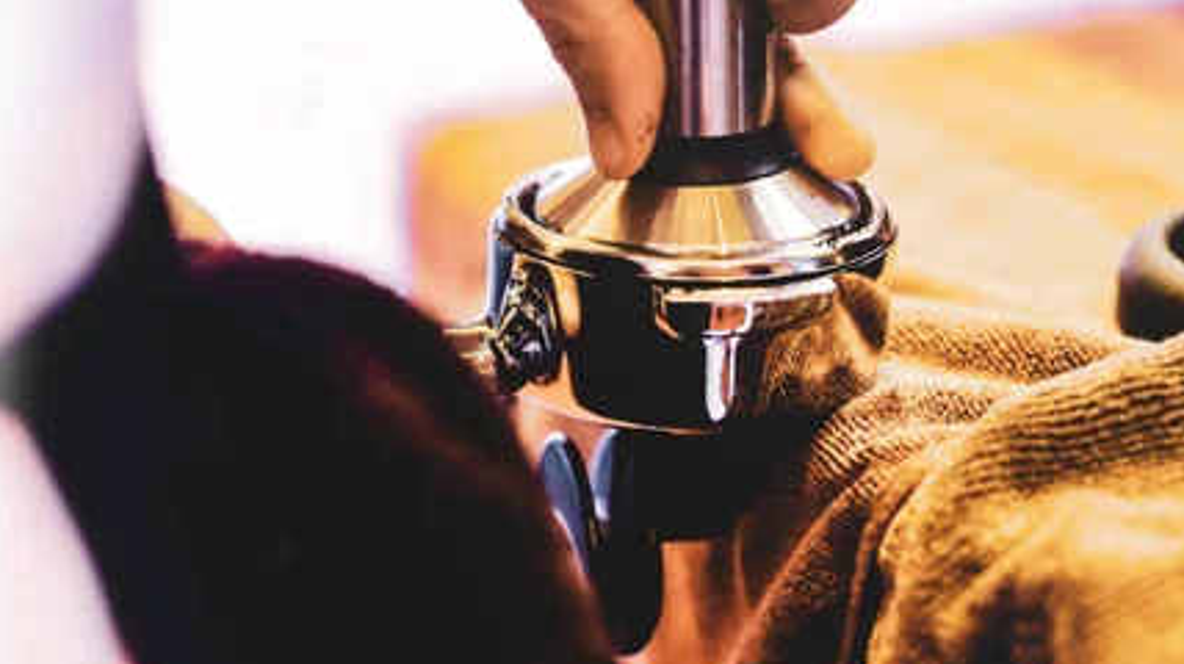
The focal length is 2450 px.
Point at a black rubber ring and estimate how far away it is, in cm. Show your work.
Location: (717, 159)
Endpoints: (637, 172), (795, 150)
Apparent size = √((795 - 637)² + (172 - 150)²) = 160 px
Real size ≈ 2.8 cm
Depth = focal length · real size / apparent size = 2450 · 2.8 / 160 = 42.9 cm
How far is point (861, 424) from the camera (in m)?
0.450
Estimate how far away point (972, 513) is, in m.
0.400
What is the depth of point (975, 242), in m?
0.649
